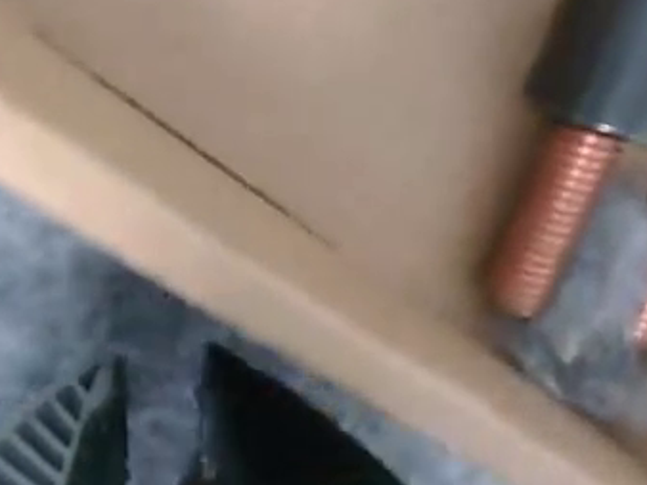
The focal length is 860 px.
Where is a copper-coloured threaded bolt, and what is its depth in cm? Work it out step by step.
Pixel: (575, 161)
Opposite edges: (502, 309), (591, 130)
Size in pixels = sqrt((591 - 502)**2 + (309 - 130)**2) = 200 px
True size ~ 2.6 cm
Distance = focal length * true size / size in pixels = 860 * 2.6 / 200 = 11.2 cm
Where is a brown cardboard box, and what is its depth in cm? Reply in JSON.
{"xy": [240, 43], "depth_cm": 10.7}
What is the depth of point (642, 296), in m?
0.12
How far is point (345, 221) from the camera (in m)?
0.12
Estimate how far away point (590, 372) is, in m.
0.12
